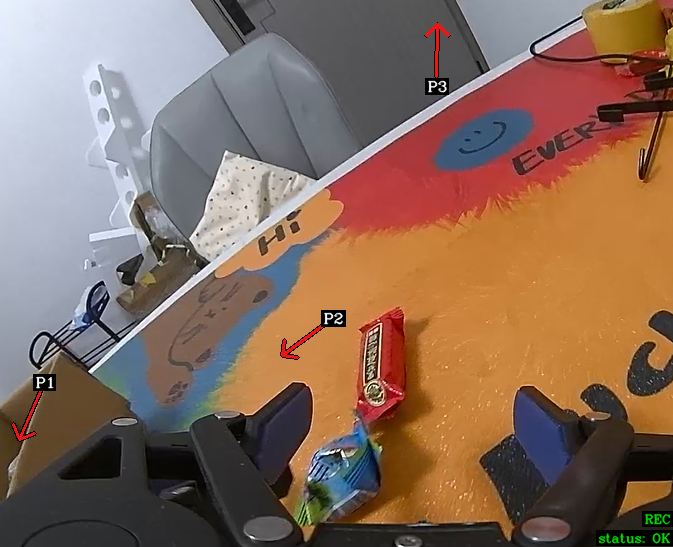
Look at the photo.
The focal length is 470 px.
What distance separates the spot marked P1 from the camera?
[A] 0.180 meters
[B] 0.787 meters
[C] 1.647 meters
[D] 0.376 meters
D
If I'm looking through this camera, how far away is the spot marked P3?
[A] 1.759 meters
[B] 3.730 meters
A
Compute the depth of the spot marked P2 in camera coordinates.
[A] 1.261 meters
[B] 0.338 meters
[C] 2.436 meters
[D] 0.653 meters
B
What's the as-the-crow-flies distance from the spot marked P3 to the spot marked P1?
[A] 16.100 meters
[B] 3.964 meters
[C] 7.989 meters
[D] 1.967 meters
D
